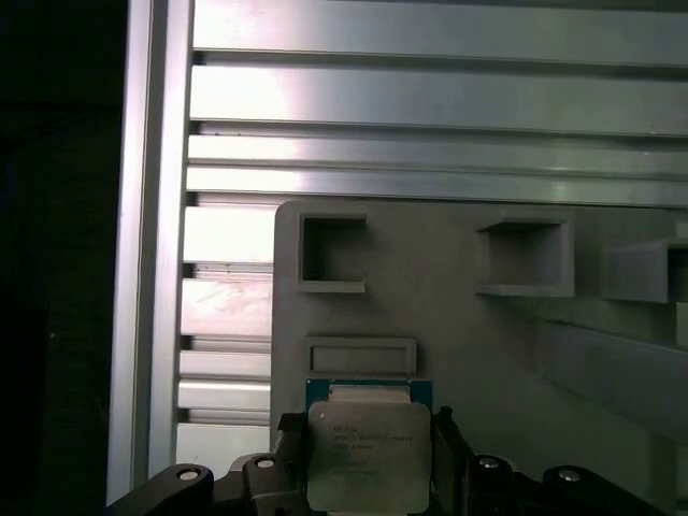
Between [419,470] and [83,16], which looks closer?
[419,470]

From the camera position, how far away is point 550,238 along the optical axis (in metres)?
0.201

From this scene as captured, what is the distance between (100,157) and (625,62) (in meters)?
1.171

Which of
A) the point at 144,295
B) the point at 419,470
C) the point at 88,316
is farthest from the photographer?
the point at 88,316

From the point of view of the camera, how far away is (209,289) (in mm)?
237

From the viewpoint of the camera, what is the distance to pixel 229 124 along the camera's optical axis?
0.787 ft

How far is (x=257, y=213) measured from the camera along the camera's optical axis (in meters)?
0.238

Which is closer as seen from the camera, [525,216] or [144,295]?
[525,216]

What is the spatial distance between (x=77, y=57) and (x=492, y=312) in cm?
127.4

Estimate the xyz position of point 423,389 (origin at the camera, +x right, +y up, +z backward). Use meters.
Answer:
(0.031, -0.048, -0.162)

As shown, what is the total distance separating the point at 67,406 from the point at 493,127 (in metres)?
1.234

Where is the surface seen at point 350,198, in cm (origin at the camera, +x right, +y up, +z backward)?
(0.5, 3.6, -23.8)

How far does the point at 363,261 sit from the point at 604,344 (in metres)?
0.116

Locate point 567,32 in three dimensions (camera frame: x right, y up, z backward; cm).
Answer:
(12.8, 13.0, -23.9)

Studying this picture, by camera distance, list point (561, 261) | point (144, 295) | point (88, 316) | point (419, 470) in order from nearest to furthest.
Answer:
point (419, 470) < point (561, 261) < point (144, 295) < point (88, 316)

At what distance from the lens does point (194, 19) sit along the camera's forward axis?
9.45 inches

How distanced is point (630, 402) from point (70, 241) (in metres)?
1.240

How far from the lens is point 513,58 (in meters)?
0.239

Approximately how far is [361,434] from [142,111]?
208mm

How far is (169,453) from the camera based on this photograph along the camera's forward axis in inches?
9.22

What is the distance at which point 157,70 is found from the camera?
24.0 cm

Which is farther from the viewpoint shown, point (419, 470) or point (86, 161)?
point (86, 161)

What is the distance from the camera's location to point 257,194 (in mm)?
239
